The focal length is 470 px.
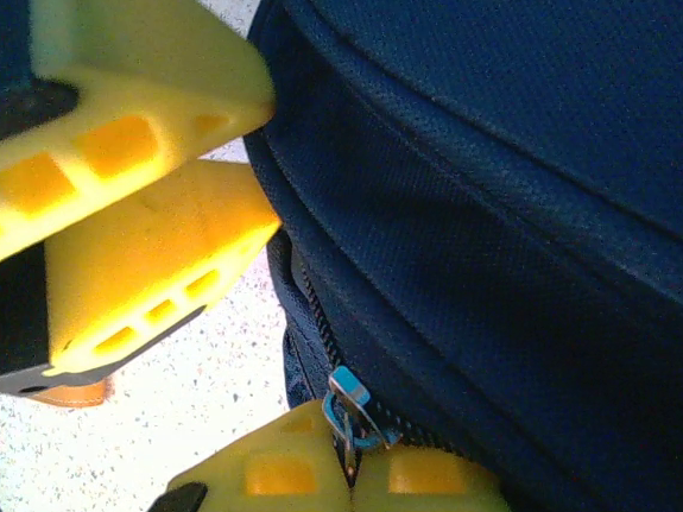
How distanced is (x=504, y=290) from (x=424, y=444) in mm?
27

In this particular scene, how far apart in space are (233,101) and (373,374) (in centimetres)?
4.8

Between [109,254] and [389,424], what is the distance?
0.070 m

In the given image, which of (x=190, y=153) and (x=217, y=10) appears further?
(x=217, y=10)

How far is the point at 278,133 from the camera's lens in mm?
87

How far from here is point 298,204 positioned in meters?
0.084

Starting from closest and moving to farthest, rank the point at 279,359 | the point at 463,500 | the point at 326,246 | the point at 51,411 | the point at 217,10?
1. the point at 463,500
2. the point at 326,246
3. the point at 279,359
4. the point at 217,10
5. the point at 51,411

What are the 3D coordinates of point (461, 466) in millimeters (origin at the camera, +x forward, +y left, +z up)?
(66, -17, -30)

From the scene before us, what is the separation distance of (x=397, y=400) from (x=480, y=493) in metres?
0.018

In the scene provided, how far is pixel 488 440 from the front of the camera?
6.2 centimetres

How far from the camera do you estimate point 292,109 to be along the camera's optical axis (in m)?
0.087

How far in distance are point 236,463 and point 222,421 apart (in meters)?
0.173

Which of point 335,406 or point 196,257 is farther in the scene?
point 196,257

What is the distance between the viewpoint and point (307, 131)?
0.085 m

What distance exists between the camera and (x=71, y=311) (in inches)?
3.83

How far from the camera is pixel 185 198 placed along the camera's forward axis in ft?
0.349

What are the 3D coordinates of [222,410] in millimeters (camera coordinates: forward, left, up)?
(229, 59, -76)

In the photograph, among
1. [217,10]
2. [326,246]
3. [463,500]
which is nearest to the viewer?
[463,500]

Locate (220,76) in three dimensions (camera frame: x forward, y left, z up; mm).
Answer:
(70, 18, 27)

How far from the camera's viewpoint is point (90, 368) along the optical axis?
0.105m

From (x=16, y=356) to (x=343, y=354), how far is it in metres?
0.068

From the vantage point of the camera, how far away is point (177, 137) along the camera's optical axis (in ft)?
0.222

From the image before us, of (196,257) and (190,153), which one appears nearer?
(190,153)
